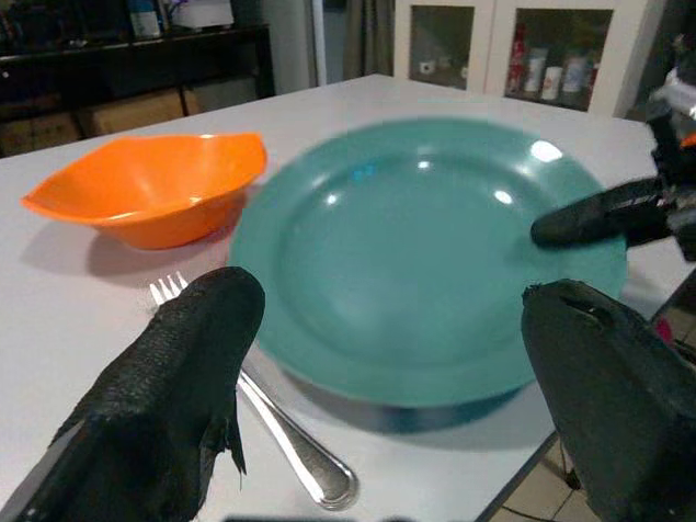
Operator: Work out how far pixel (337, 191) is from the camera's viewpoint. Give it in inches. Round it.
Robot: Along the camera's viewing axis, pixel (337, 191) is 12 in out.
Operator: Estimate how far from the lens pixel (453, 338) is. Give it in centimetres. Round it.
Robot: The estimated depth of pixel (453, 338) from the camera is 23 cm.
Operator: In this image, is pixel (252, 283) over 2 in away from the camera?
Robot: Yes
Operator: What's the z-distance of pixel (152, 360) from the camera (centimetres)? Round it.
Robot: Pixel (152, 360) sits 6 cm from the camera.
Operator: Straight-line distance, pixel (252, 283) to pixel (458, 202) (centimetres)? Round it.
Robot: Pixel (252, 283) and pixel (458, 202) are 22 cm apart.
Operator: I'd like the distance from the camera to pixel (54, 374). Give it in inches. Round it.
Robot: Measured from the camera, pixel (54, 374) is 10 in away.
